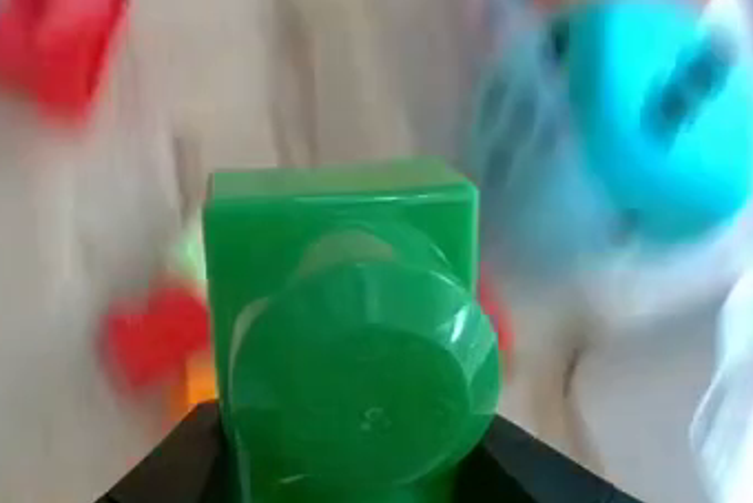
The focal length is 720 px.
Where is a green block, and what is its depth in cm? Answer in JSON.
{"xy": [348, 404], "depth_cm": 7.3}
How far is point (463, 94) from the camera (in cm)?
32.2
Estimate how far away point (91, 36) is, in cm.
23.3
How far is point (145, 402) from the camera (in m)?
0.239
